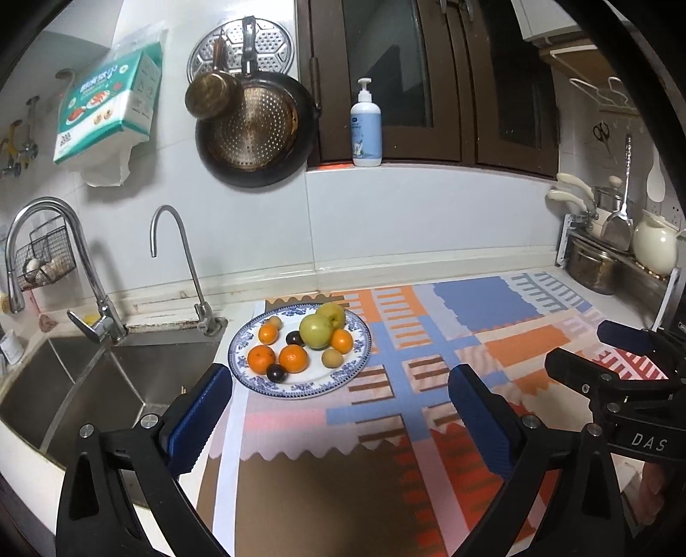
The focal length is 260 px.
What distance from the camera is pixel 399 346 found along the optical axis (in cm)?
38.8

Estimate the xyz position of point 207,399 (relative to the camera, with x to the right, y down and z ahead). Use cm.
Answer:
(-5.0, 4.1, 8.4)

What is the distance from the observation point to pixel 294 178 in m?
0.46

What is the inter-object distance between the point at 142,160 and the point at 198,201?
0.17 m

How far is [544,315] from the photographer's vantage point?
41.1 centimetres

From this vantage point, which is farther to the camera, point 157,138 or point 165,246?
point 165,246

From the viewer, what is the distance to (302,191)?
0.47m

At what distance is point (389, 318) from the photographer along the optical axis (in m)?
0.45

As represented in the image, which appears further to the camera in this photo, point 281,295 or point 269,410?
point 281,295

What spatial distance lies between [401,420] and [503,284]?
1.431 feet

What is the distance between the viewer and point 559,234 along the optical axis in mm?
586

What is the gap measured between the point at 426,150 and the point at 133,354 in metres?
0.81

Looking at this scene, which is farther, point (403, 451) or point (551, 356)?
point (403, 451)

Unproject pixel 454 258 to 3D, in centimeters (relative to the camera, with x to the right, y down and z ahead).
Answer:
(26.4, -7.6, 56.7)

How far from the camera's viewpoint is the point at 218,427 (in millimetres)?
268

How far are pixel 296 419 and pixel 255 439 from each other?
5.6 centimetres

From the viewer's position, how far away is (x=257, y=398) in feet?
1.02
